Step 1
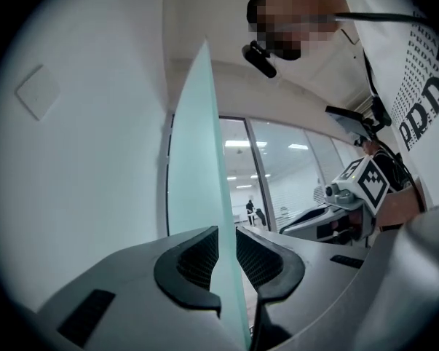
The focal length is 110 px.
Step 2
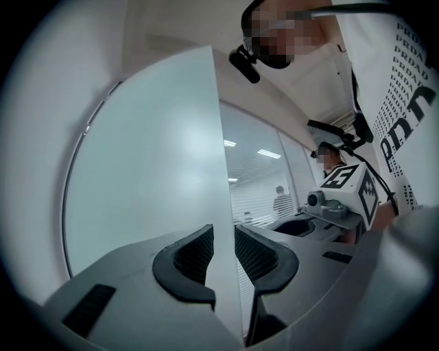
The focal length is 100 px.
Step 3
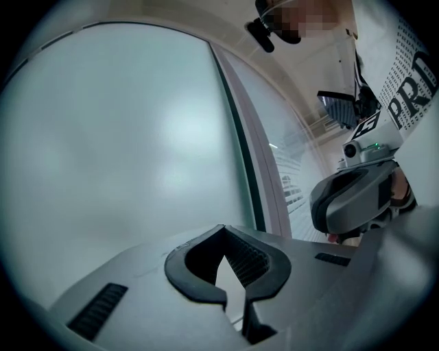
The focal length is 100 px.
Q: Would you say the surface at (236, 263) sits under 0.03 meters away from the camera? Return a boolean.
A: False
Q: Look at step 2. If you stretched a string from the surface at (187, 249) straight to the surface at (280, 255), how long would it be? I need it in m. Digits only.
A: 0.061
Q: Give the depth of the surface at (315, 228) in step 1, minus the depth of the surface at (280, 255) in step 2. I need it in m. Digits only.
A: 0.066
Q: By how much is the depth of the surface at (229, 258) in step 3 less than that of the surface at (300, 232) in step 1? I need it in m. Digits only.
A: 0.031
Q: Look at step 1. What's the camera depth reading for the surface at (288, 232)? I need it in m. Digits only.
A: 0.132
